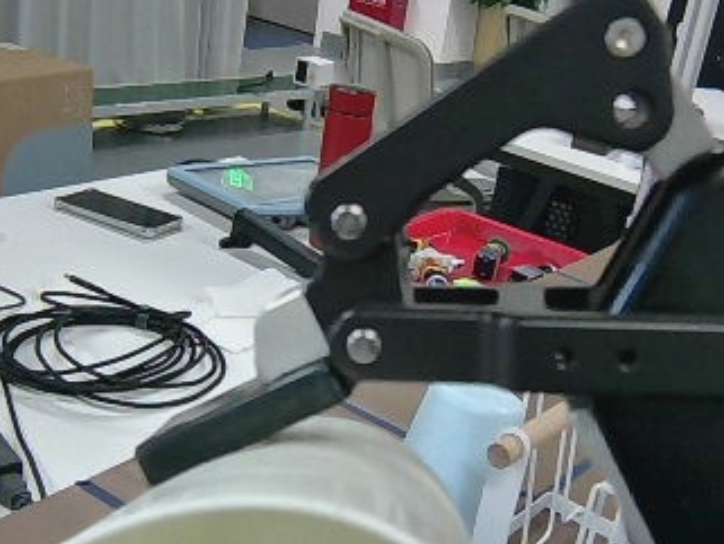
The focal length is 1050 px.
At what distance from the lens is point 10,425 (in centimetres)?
92.4

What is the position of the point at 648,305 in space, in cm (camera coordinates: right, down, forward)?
(4.3, 0.5, 15.4)

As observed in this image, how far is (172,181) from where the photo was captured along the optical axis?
1.552m

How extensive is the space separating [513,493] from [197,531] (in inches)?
13.37

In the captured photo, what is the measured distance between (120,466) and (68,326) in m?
0.387

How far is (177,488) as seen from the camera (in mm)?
156

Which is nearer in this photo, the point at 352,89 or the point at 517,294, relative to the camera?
the point at 517,294

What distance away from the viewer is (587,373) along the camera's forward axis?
15.0 cm

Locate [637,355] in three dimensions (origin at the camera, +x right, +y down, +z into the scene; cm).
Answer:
(4.0, 1.2, 14.9)

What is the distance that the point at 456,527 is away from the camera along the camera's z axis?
172 millimetres

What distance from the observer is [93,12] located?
4.179m

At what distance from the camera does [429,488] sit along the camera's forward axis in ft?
0.593

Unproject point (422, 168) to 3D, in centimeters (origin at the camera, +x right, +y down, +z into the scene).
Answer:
(0.9, -1.5, 15.6)

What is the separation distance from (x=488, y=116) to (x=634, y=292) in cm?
3.4

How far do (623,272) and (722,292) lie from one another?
0.015 meters

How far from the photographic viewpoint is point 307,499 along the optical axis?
142 mm

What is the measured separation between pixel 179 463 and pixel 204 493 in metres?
0.023

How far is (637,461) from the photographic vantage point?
15.6 centimetres

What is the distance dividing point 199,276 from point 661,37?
45.70 inches
